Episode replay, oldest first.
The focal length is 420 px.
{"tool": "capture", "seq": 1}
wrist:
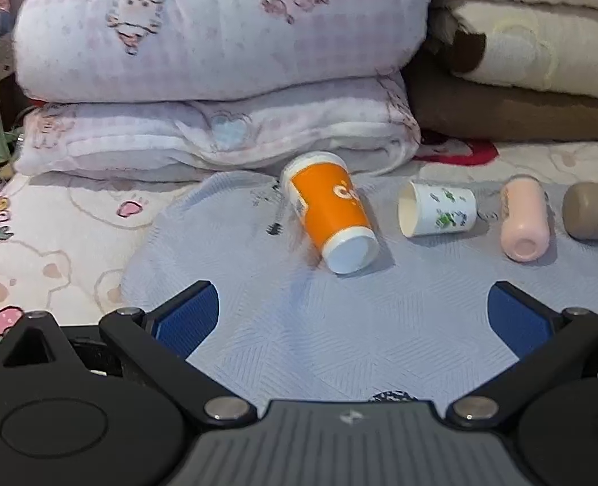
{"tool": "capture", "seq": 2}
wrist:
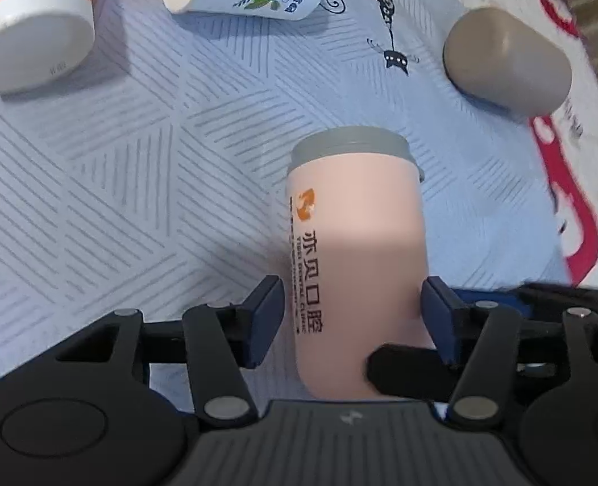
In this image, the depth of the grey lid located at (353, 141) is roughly 16.7 cm.
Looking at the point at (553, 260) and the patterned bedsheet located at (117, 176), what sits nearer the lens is the patterned bedsheet located at (117, 176).
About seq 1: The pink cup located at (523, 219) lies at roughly 44.4 cm from the camera.
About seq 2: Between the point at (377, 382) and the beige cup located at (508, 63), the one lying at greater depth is the beige cup located at (508, 63).
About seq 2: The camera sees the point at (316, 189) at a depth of 17.0 cm.
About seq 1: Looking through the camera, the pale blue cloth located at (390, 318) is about 42.3 cm away.
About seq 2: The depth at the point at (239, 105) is 21.5 cm.
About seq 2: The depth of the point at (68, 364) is 7.3 cm.
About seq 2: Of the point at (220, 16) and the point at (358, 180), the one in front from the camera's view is the point at (358, 180).
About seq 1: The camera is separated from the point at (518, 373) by 6.9 cm.
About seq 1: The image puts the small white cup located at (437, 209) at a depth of 46.9 cm.
